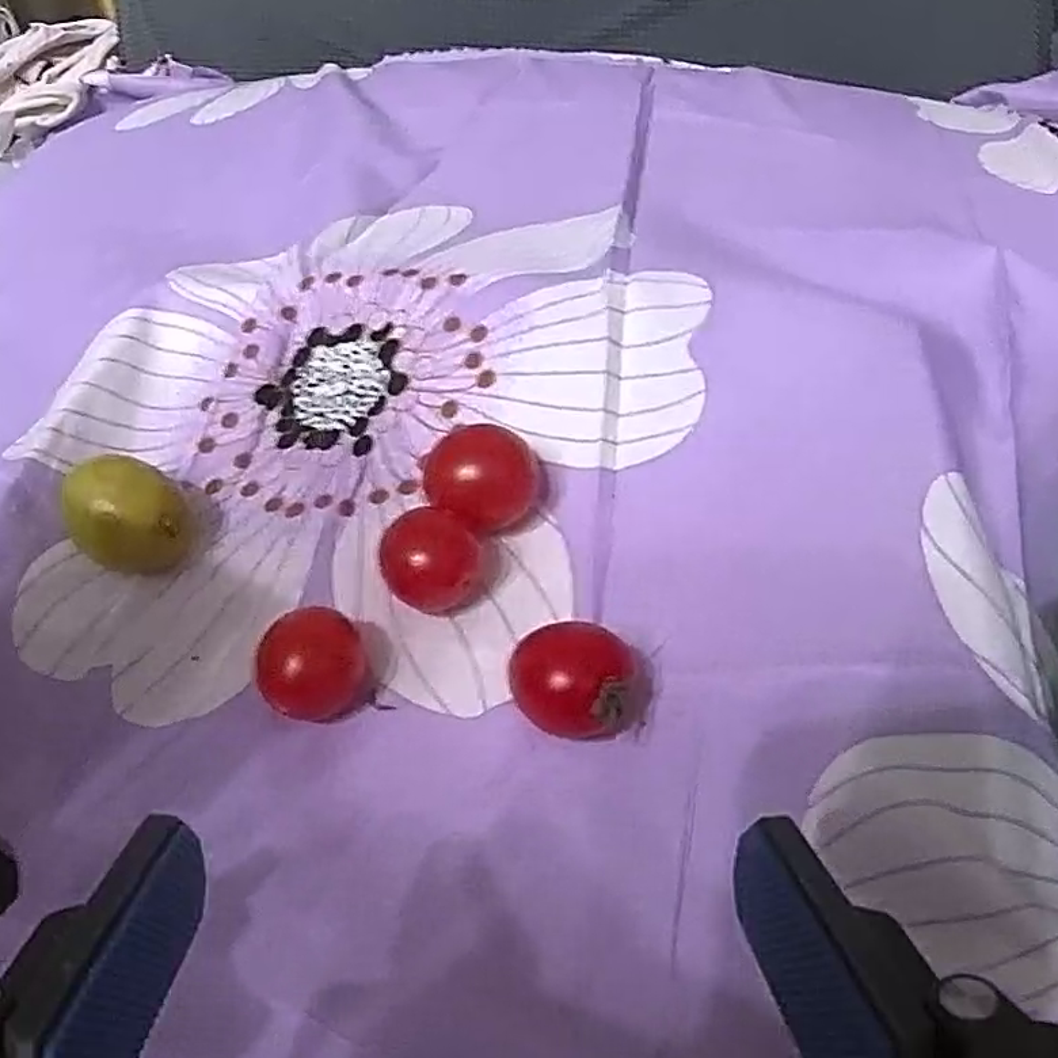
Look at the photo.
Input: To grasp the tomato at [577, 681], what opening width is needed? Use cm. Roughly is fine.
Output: 3 cm
